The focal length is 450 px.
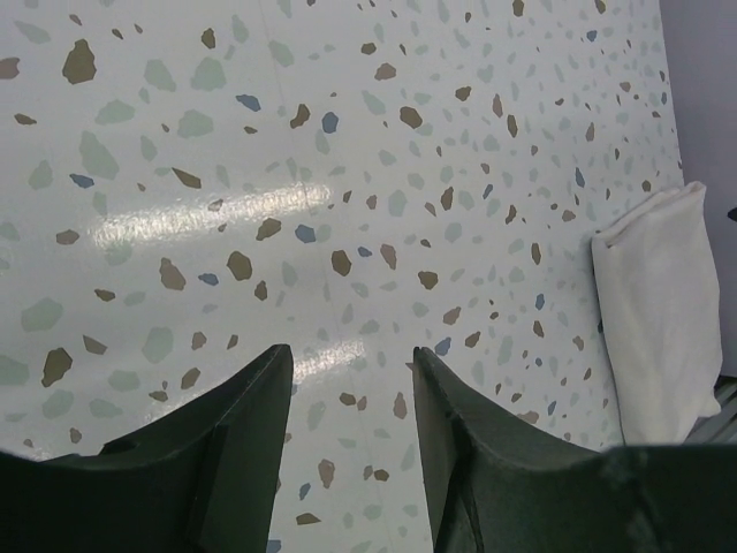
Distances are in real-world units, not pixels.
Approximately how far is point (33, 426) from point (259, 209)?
0.170 metres

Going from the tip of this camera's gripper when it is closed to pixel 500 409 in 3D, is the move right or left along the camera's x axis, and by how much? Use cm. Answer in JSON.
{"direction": "right", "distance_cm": 3.4}

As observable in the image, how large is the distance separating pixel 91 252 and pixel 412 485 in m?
0.275

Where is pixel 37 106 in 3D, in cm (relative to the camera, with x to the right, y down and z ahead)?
(-17.6, -9.0, 23.1)

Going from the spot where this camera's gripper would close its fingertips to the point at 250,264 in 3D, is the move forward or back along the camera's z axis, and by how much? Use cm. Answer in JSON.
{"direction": "forward", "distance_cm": 13.8}

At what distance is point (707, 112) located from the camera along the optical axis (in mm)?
557

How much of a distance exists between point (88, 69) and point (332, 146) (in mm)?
148

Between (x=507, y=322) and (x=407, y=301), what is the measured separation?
110 millimetres

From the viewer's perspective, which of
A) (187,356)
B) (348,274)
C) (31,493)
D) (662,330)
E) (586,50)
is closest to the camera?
(31,493)

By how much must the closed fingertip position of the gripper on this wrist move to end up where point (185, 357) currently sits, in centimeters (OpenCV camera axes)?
(-10.5, 2.2, 11.8)

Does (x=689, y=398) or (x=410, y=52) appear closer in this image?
(x=410, y=52)

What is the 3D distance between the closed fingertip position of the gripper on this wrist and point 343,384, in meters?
0.179

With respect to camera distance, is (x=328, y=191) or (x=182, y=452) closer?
(x=182, y=452)

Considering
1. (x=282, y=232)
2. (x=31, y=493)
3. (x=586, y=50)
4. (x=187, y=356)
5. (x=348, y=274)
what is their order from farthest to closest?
(x=586, y=50), (x=348, y=274), (x=282, y=232), (x=187, y=356), (x=31, y=493)

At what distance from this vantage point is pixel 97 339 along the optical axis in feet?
0.799

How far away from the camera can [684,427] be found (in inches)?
20.58

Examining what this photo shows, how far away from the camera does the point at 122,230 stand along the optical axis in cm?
25.0

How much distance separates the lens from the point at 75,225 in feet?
0.783

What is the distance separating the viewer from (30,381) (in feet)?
0.750

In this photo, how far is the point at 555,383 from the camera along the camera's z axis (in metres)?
0.434

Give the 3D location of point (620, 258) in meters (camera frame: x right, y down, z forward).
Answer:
(0.265, -0.023, 0.484)

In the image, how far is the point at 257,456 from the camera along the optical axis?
0.101m

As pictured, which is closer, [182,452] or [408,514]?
[182,452]

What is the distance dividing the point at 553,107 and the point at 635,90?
0.151 metres

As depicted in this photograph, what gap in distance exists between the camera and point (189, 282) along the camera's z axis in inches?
10.54

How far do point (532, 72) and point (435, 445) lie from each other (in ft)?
1.383

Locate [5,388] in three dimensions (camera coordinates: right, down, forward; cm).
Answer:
(-18.7, 5.5, 22.4)
